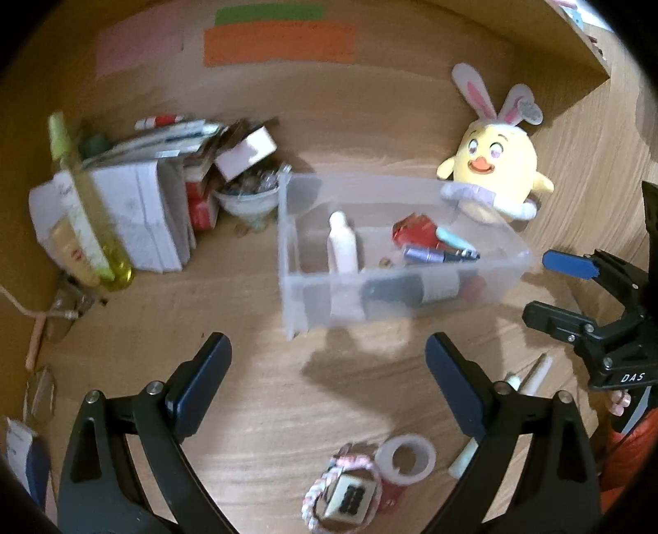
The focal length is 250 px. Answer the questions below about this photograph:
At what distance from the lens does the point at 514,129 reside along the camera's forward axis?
0.270 m

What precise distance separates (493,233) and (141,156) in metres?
0.406

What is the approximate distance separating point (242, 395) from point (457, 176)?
1.394 feet

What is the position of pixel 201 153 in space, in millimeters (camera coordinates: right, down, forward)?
(-136, -121, 227)

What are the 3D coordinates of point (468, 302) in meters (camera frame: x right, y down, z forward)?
(0.147, 0.039, 0.235)

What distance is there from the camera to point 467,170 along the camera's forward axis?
1.099ft

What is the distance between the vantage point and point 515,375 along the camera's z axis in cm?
18.4

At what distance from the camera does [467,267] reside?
0.184m

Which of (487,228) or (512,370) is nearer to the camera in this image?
(512,370)

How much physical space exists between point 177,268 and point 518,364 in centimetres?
38.8

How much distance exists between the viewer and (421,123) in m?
0.356

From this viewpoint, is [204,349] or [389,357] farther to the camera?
[389,357]

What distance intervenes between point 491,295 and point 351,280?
18.1 centimetres

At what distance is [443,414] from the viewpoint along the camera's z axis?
0.165 metres

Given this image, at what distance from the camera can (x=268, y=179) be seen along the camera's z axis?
0.966 feet

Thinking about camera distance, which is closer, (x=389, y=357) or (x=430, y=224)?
(x=389, y=357)

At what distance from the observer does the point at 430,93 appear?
31.7 centimetres

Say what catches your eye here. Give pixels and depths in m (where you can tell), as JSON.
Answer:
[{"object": "yellow-green bottle", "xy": [86, 214]}, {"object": "red packet", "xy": [413, 228], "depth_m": 0.289}, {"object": "dark labelled bottle", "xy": [411, 290], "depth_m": 0.194}, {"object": "cube", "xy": [345, 497]}, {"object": "clear plastic bin", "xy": [288, 247]}, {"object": "yellow plush chick", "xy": [493, 173], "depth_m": 0.297}]
